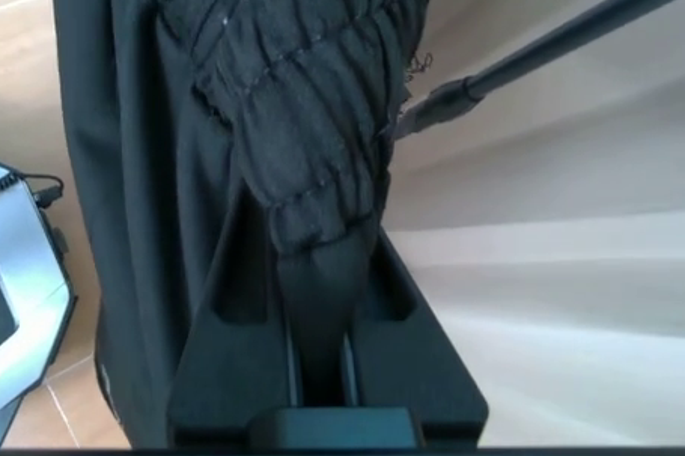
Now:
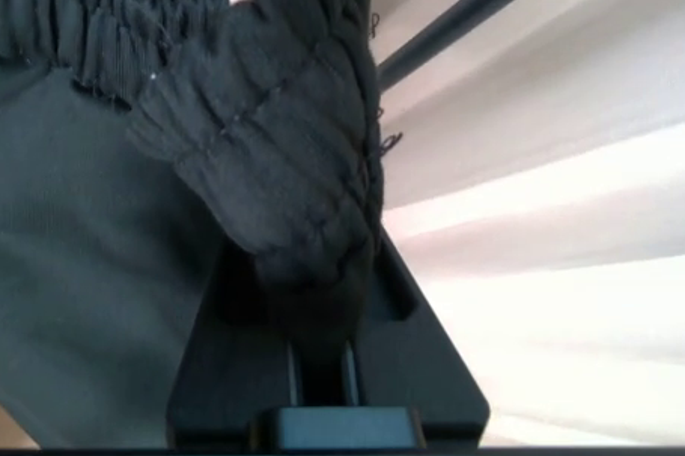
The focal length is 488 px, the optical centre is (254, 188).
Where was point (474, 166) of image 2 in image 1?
[603, 201]
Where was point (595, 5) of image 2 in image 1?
out of view
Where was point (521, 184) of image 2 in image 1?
[653, 232]
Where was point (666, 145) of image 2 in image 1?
out of view
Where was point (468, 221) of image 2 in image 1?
[579, 262]
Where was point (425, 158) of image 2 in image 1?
[548, 182]
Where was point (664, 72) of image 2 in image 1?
out of view
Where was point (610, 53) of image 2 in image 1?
out of view
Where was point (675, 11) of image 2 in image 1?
out of view
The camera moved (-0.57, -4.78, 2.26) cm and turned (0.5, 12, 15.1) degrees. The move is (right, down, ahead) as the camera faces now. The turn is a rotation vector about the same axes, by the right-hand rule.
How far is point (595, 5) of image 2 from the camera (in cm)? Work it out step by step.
Same point in image 1: out of view, so can't triangulate
Depth by eye ≈ 43.3 cm
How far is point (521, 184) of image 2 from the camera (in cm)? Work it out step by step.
Same point in image 1: (653, 232)
Lens distortion: too large to triangulate
Depth by eye ≈ 64.9 cm
